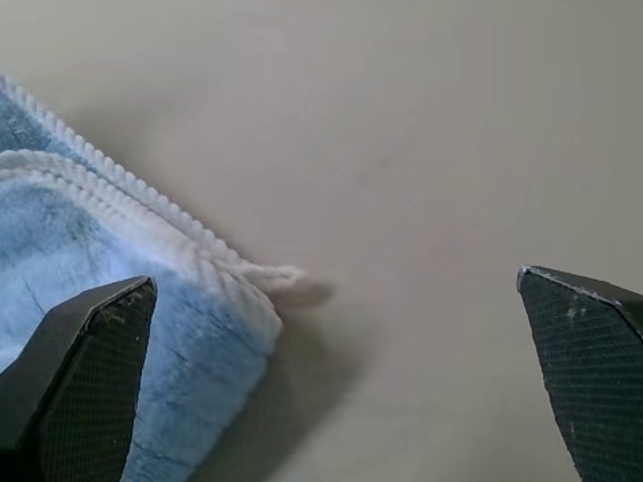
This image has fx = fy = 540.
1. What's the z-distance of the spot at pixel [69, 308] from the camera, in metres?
Maybe 0.07m.
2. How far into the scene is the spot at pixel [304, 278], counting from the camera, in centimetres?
The camera is 18cm from the spot at pixel [304, 278].
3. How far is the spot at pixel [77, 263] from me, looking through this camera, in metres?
Its depth is about 0.14m.
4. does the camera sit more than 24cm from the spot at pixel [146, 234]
No.
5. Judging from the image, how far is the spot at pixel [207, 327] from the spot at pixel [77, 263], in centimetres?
roughly 4cm
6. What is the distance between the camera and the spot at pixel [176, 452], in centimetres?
It's about 13cm away.
